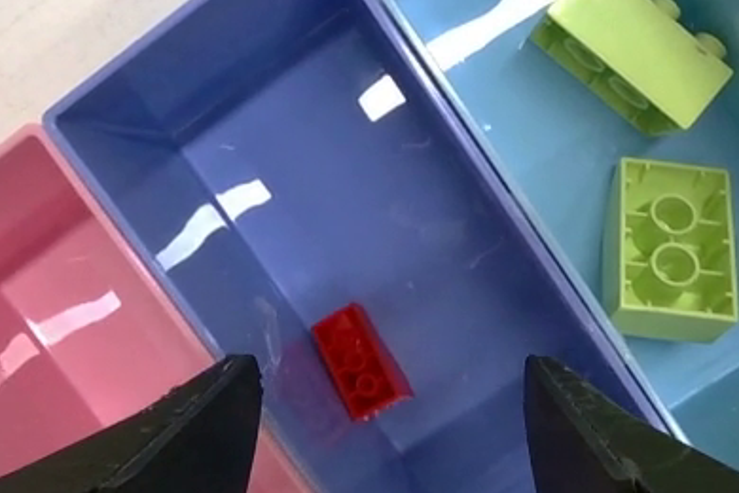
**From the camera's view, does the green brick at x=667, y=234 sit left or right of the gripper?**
Right.

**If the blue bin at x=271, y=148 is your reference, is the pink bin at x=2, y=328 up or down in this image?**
Down.

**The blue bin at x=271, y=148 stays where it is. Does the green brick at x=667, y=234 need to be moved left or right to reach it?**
Left.

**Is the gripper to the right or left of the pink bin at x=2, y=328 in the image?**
Right.

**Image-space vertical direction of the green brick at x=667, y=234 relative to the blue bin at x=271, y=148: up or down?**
Down.

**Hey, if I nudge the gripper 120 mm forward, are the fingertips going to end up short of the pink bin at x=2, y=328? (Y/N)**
N.

